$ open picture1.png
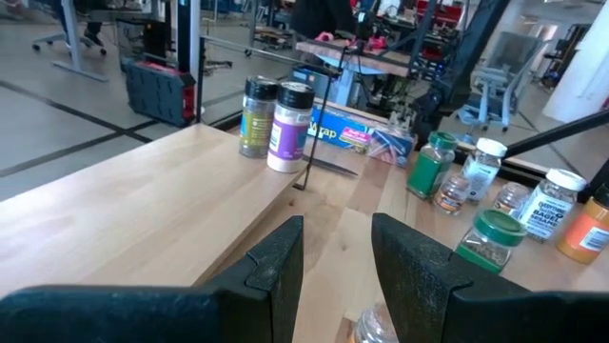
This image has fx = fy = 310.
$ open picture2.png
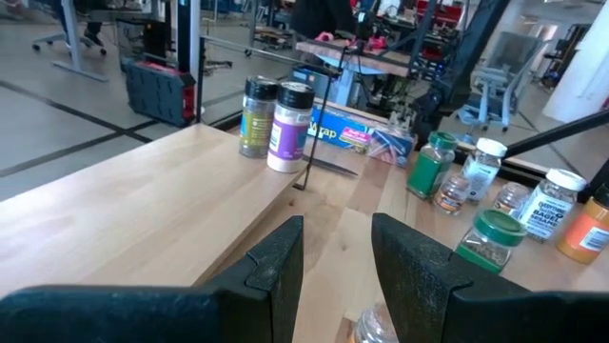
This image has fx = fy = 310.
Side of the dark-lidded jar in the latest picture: right.
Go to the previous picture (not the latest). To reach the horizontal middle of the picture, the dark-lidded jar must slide left.
